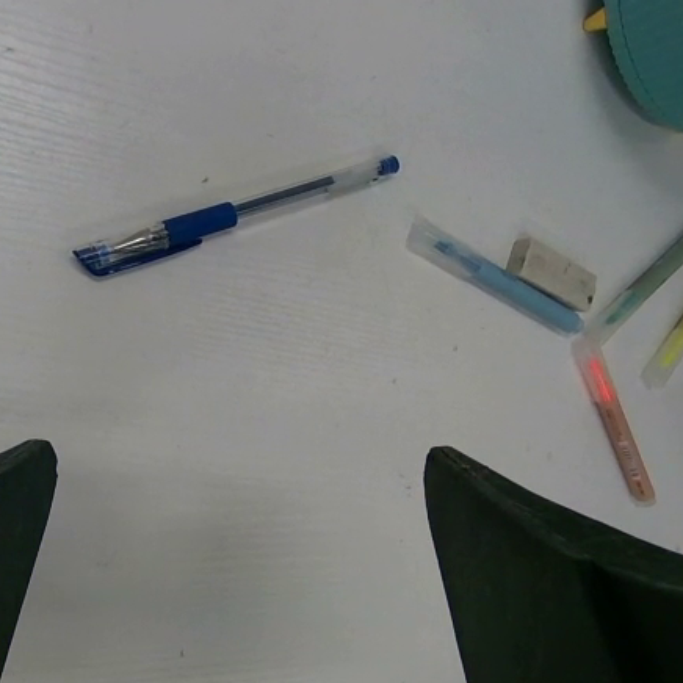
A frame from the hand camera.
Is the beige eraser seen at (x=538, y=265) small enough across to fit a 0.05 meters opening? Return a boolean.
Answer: true
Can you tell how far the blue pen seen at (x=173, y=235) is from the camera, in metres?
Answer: The distance from the camera to the blue pen seen at (x=173, y=235) comes out to 0.237 meters.
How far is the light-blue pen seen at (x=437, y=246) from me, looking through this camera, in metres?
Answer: Looking through the camera, the light-blue pen seen at (x=437, y=246) is about 0.291 meters away.
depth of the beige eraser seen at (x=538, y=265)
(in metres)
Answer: The range from the camera to the beige eraser seen at (x=538, y=265) is 0.308 meters.
